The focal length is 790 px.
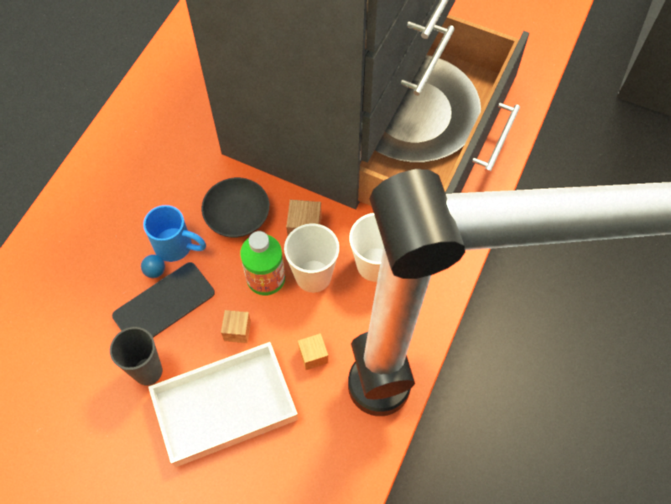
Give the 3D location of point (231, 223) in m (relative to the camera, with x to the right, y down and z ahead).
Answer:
(-0.181, -0.049, 1.377)

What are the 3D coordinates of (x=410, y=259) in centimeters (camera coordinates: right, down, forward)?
(7.1, 0.8, 75.5)

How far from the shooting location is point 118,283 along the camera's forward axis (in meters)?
1.331

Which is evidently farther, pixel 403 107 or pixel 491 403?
pixel 491 403

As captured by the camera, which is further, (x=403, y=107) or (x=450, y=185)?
(x=403, y=107)

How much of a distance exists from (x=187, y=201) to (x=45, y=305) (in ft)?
0.967

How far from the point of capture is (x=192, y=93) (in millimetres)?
1508

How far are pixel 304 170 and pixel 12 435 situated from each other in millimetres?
625

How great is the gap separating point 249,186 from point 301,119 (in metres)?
0.212

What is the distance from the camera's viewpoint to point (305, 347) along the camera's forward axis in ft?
4.066

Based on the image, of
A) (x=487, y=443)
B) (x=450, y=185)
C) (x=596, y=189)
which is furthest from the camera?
(x=487, y=443)

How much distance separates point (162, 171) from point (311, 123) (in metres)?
0.347

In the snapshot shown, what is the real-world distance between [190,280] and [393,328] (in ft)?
1.596

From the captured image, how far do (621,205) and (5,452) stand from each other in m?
0.951

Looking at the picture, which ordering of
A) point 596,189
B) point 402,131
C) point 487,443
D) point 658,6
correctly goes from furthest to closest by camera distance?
point 658,6, point 487,443, point 402,131, point 596,189

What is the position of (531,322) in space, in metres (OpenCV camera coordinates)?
(0.523, 0.187, 2.121)

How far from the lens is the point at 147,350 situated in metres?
1.242

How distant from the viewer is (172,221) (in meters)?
1.350

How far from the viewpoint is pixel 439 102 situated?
1.479m

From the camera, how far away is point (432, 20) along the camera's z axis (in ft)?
3.763

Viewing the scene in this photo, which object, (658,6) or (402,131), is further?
(658,6)

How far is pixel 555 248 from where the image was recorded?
2.220m

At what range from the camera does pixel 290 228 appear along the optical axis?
1321 millimetres
